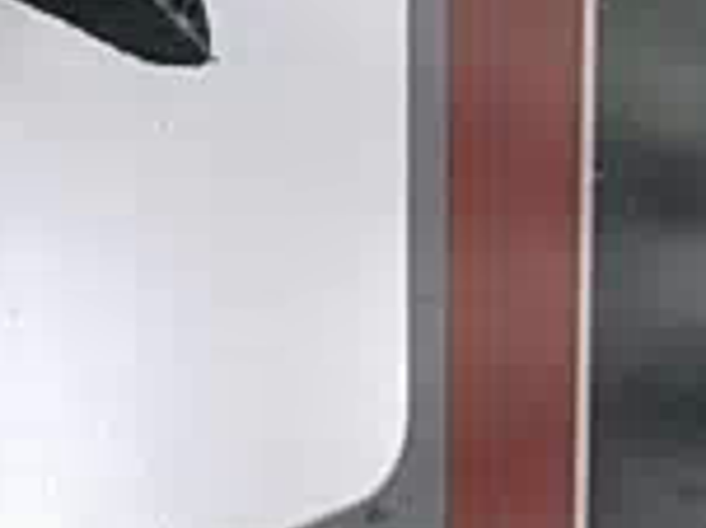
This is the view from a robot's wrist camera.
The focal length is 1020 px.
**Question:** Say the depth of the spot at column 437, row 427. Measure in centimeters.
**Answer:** 222.1 centimeters

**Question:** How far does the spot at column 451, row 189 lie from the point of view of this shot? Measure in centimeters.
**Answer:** 228.4 centimeters

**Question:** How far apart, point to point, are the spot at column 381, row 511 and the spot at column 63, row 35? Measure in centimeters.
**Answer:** 179.4 centimeters

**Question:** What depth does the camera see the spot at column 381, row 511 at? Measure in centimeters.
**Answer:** 204.7 centimeters

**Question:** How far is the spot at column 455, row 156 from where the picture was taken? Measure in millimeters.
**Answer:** 2312 millimeters

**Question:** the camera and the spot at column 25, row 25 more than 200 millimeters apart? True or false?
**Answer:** True

